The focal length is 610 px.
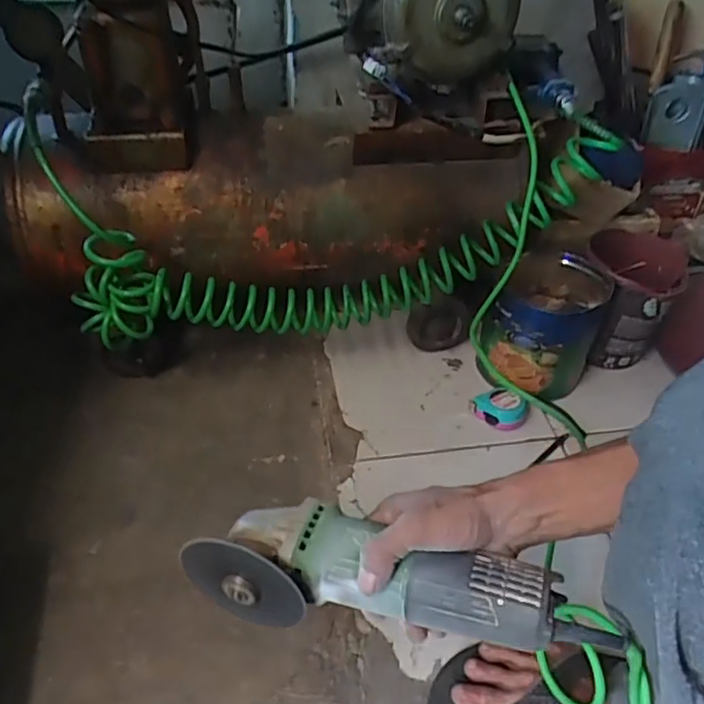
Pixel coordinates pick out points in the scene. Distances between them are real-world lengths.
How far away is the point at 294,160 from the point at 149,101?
17.8cm

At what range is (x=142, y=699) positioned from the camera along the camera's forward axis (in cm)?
55.3

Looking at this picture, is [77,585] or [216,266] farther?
[216,266]

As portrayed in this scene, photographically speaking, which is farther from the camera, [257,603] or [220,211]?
[220,211]

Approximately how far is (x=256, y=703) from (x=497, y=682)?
0.22m

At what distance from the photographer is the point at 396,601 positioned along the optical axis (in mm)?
431

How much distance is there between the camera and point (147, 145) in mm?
695

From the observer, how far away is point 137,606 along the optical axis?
2.028 feet

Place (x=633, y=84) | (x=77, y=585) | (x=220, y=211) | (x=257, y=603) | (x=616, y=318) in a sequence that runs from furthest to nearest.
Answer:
(x=633, y=84), (x=616, y=318), (x=220, y=211), (x=77, y=585), (x=257, y=603)

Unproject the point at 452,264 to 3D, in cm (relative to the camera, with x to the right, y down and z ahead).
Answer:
(13.2, -11.5, 80.4)

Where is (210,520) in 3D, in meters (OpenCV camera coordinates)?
(-0.162, 0.192, 0.696)

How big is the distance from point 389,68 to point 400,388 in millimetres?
403

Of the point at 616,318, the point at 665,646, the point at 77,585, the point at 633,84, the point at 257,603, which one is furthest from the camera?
the point at 633,84

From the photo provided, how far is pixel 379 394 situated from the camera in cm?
83.6

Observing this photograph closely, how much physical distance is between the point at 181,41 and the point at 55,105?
18.2cm

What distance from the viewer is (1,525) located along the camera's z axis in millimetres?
651

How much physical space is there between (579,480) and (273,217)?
1.548 feet

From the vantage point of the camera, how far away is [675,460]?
0.870 feet

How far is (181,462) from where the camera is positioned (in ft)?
2.51

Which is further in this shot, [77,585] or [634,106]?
[634,106]

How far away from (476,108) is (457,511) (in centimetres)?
53.2

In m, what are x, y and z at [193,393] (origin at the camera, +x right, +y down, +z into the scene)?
(-0.220, 0.058, 0.850)

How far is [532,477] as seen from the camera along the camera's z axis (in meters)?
0.44
